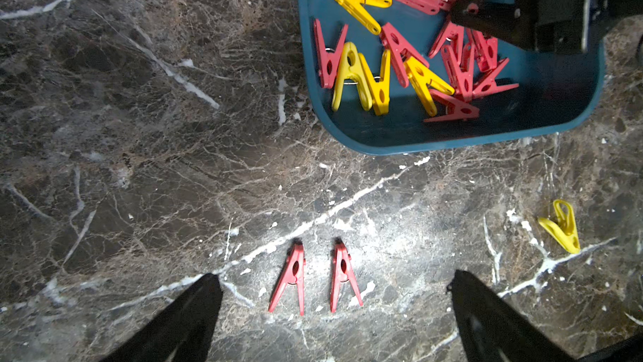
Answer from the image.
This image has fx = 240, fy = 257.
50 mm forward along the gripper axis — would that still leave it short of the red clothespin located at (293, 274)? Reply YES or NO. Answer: YES.
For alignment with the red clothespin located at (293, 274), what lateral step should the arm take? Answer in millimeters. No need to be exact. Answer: left by 34
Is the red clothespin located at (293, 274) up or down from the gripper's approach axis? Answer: down
